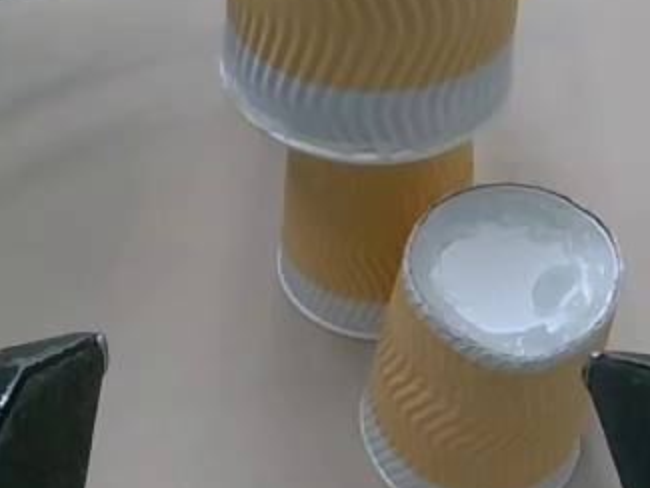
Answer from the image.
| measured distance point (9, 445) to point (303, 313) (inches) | 9 |
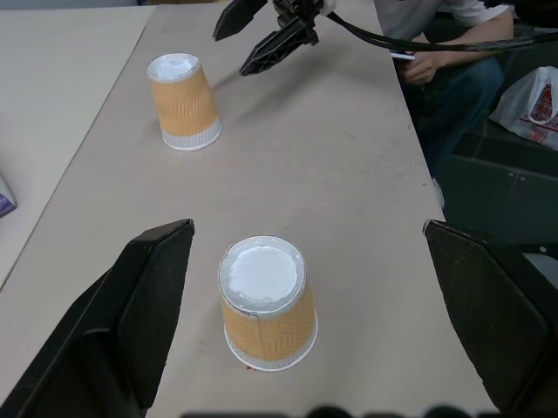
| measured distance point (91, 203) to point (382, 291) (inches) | 12 |
